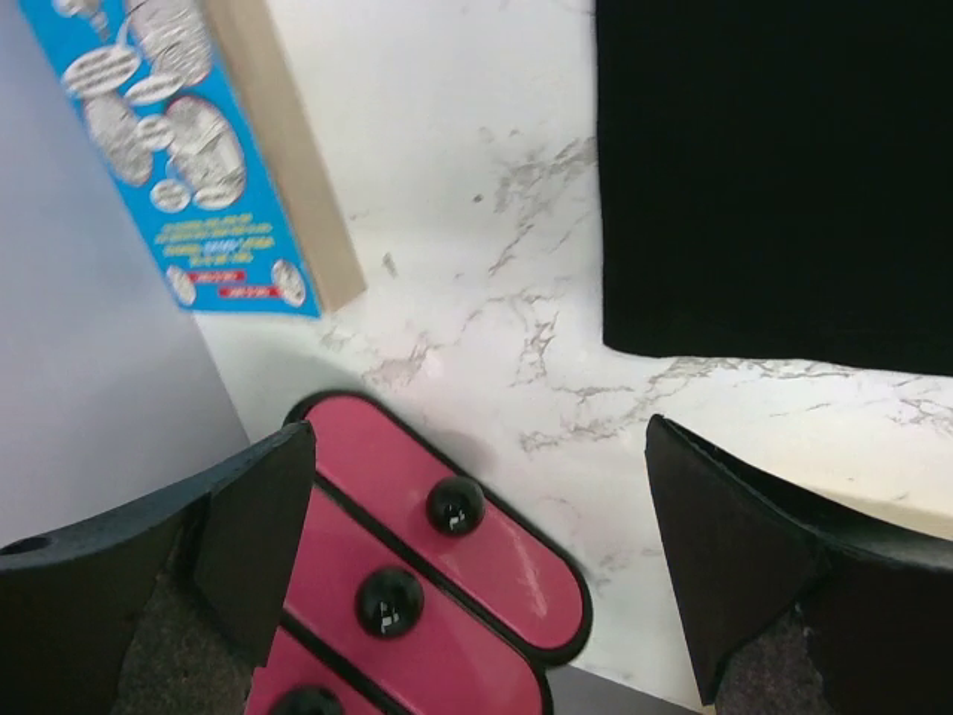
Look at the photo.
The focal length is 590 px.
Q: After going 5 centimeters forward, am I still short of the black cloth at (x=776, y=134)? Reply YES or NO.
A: YES
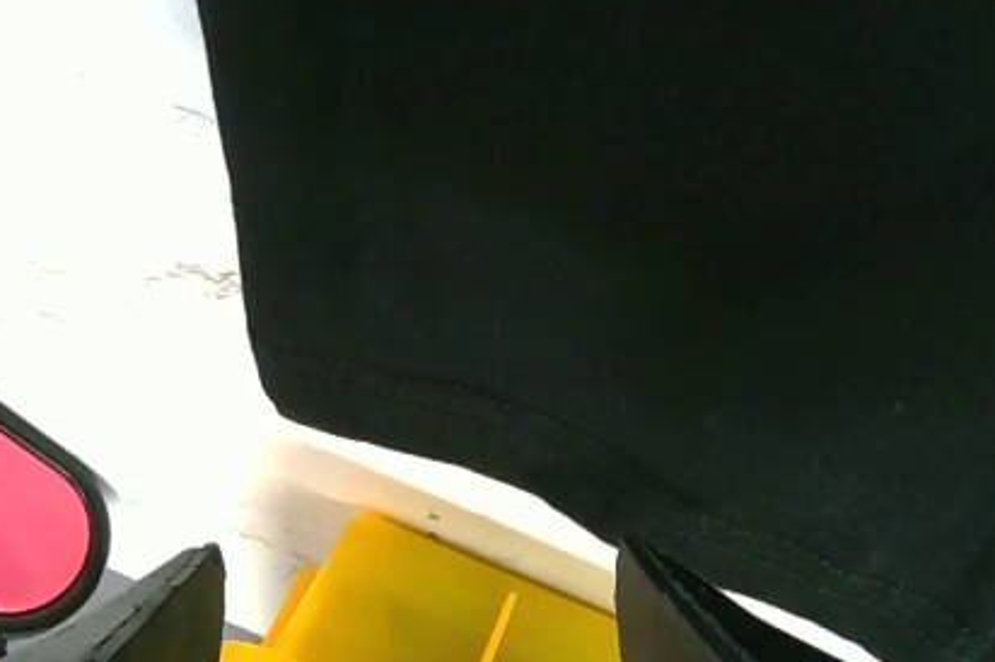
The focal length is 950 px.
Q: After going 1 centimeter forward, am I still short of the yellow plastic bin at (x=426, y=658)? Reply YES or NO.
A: YES
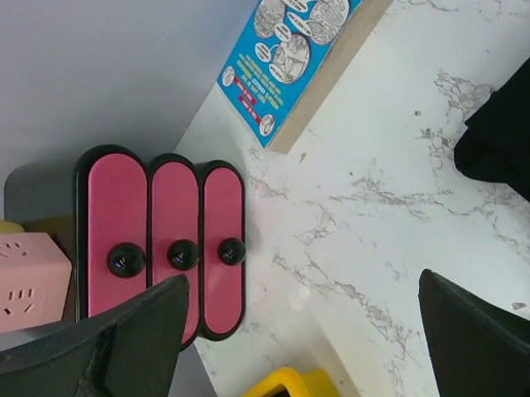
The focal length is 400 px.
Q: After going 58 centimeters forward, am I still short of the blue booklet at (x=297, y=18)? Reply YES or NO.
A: NO
